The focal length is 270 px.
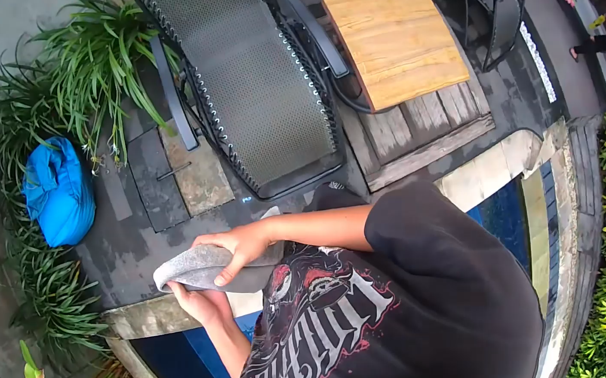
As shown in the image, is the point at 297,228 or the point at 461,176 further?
the point at 461,176

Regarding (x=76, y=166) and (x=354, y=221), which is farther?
(x=76, y=166)

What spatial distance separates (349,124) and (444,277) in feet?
4.37

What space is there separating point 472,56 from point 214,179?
1.92 meters

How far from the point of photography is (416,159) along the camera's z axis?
1.42 meters

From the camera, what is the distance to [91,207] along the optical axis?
136.8 cm

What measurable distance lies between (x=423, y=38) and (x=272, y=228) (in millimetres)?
1005

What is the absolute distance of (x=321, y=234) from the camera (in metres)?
0.40

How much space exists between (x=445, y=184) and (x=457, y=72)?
0.76 metres

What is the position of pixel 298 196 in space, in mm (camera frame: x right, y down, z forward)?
(-22, 40, 1449)

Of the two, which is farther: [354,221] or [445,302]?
[354,221]

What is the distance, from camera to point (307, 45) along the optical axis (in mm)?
1031

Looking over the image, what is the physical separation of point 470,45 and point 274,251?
191.9 centimetres

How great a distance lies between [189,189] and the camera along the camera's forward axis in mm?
1470

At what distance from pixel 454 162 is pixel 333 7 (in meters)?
1.17

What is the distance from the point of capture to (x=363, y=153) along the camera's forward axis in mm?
1440

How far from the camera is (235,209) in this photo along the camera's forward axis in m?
1.44

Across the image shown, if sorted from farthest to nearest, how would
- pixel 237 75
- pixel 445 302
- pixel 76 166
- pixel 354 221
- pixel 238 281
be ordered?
1. pixel 76 166
2. pixel 237 75
3. pixel 238 281
4. pixel 354 221
5. pixel 445 302

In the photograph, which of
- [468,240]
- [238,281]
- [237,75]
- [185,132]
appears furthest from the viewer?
[237,75]

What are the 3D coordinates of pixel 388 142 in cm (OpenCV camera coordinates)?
(49.7, -26.2, 146.3)

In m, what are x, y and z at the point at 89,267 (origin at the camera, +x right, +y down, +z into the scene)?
(-1.597, 0.641, 1.452)

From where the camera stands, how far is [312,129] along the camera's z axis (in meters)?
1.12

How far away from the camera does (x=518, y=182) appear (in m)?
1.74
